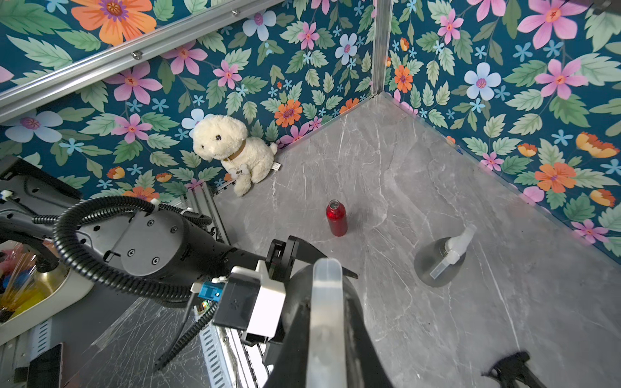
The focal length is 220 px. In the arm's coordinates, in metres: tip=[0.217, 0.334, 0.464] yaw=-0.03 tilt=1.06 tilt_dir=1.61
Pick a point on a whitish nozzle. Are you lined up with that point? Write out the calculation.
Whitish nozzle: at (325, 303)
Going straight down, the gripper lands at: (321, 313)
Gap right in the image ≈ 0.004 m
Gap up in the image ≈ 0.001 m
Image right, in the arm's axes = (cos(yaw), sin(yaw)) = (cos(-0.03), sin(-0.03)) = (1.000, -0.030)
Image up, in the arm's axes = (-sin(yaw), cos(yaw)) = (0.030, 1.000)
Move = gap right × image right + gap up × image up = 0.004 × (1.000, -0.030) + 0.001 × (0.030, 1.000) = (0.004, 0.001) m
Goal = tip + move = (0.217, 0.334) + (0.004, 0.001) = (0.221, 0.335) m
Length of the move = √(0.004² + 0.001²) = 0.004 m
Lined up (within 0.02 m)? 0.004 < 0.02, so yes
